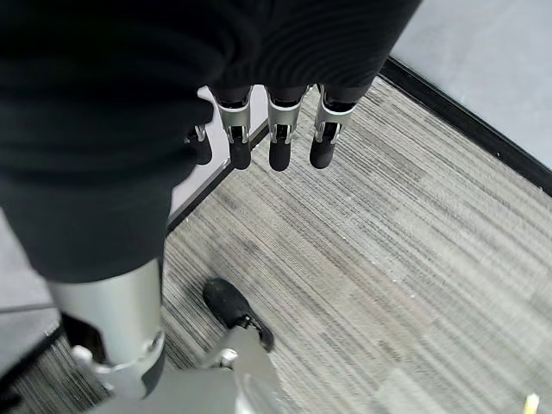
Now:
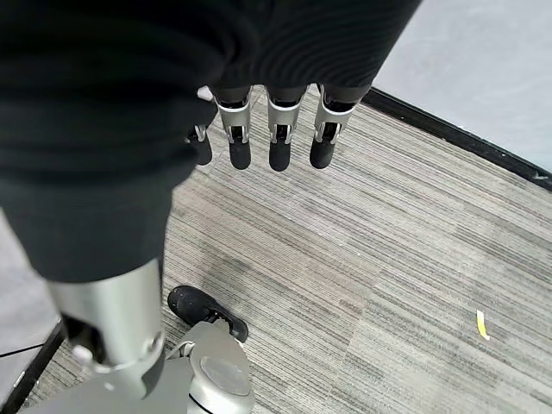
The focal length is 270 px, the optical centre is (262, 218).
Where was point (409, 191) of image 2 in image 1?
[487, 239]
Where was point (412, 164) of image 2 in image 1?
[497, 208]
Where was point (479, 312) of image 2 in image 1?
[533, 396]
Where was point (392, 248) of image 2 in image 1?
[452, 299]
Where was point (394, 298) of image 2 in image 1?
[441, 355]
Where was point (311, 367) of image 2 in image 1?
[331, 402]
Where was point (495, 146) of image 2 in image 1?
out of view
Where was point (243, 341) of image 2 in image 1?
[268, 352]
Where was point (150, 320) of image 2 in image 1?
on the gripper
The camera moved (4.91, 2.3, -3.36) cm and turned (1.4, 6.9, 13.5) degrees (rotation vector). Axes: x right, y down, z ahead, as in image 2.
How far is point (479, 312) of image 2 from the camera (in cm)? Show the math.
Match in image 1: (533, 396)
Lens distortion: too large to triangulate
Depth by eye ≈ 60.1 cm
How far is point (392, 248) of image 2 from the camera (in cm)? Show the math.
Match in image 1: (452, 299)
Lens distortion: small
Corrected for the turn = (452, 299) rotated by (-1.4, -6.9, -13.5) degrees = (421, 260)
Disparity in x = 421 - 392 = 29 px
Pixels from centre = 421 - 262 = 159 px
Depth = (focal length · move right - pixels from centre · move ahead) / disparity = (270 · 4.91 - 159 · (-3.36)) / 29 = (1325.7 - (-534.24)) / 29 = 1859.94 / 29 = 64.1 cm
